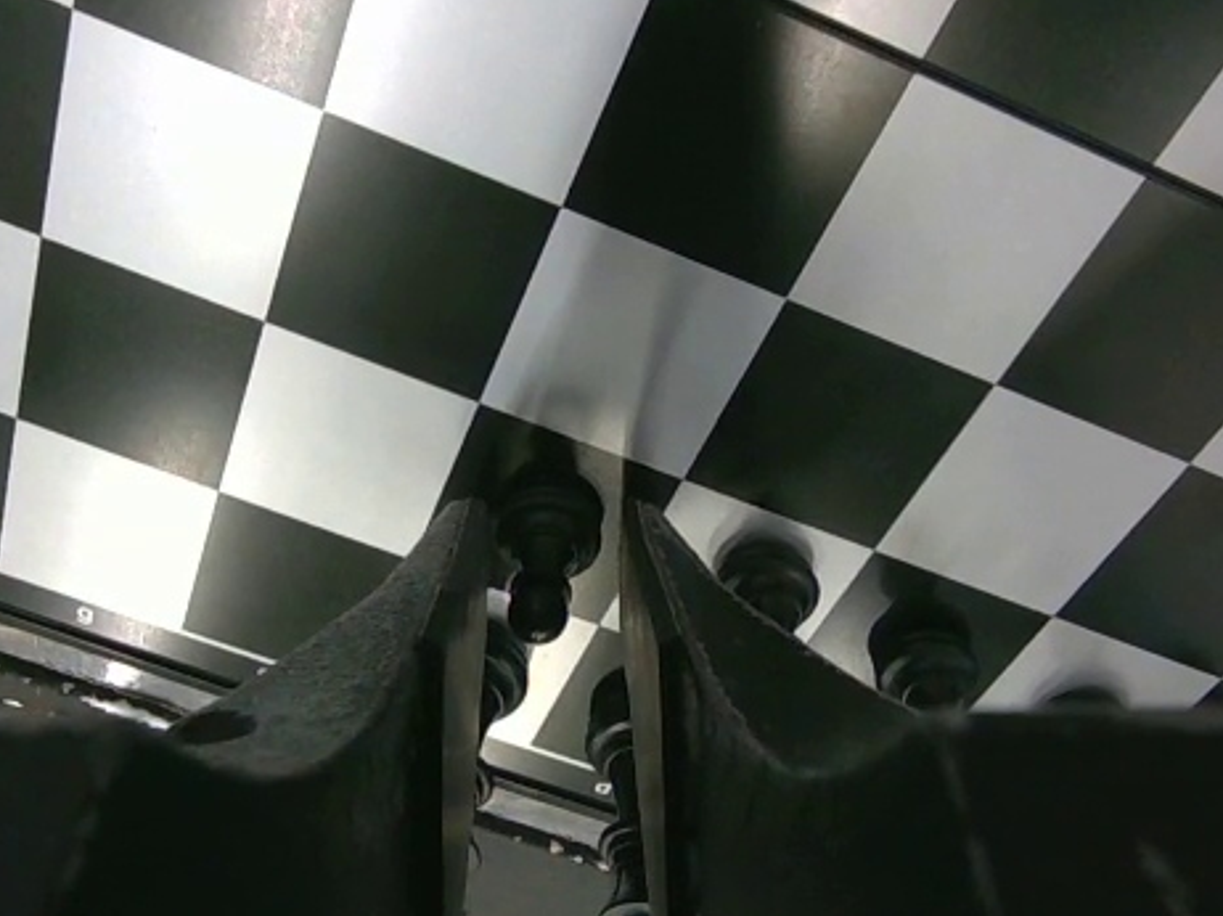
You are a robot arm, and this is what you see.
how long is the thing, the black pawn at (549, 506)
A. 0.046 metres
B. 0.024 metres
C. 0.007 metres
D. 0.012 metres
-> B
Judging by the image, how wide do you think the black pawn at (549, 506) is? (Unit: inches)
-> 0.5 inches.
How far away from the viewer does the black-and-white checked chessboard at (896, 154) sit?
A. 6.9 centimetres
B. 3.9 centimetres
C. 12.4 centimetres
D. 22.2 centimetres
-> C
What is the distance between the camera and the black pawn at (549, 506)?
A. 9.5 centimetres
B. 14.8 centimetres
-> B
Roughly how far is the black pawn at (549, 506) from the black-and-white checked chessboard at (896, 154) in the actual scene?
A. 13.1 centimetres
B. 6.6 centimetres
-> B
